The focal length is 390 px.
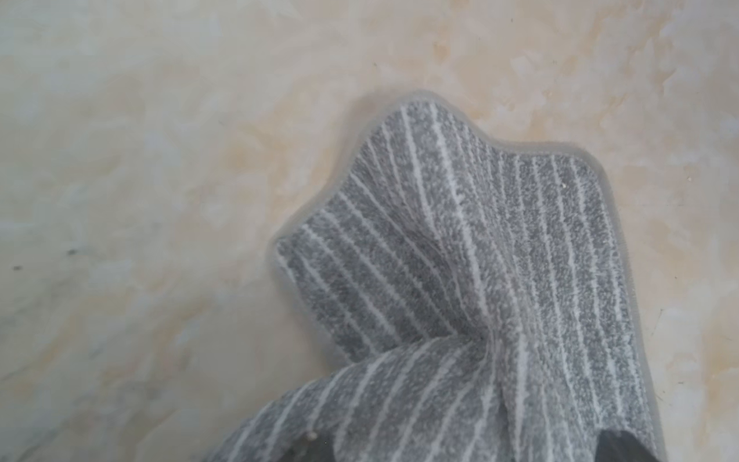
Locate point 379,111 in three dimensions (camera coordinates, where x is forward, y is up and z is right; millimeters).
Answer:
(225, 64, 8)

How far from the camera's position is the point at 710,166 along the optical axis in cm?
20.0

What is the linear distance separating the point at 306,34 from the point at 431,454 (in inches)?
8.71

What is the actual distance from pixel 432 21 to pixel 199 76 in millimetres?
141

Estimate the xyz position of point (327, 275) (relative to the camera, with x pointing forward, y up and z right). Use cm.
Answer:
(20.2, -2.0, -1.8)

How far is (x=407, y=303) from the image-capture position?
0.194 metres

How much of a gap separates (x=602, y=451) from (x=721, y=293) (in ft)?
0.558

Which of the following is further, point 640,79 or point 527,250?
point 640,79

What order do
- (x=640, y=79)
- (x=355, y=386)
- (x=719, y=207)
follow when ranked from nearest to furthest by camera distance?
(x=355, y=386), (x=719, y=207), (x=640, y=79)

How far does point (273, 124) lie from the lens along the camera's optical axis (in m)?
0.228

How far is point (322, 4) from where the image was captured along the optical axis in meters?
0.250

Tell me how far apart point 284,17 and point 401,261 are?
0.528 feet

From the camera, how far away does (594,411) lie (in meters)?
0.173

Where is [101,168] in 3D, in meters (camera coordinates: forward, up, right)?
(0.227, 0.031, -0.131)

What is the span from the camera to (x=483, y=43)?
0.768ft

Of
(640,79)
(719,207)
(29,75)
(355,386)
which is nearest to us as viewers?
(355,386)

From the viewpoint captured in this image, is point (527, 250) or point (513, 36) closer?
point (527, 250)

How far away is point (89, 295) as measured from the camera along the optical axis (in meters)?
0.209

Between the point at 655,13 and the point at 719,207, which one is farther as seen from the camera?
the point at 655,13

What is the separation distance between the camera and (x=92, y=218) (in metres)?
0.220

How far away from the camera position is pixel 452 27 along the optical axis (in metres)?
0.240

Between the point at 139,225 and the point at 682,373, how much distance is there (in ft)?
0.916

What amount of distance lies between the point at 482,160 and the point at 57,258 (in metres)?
0.211
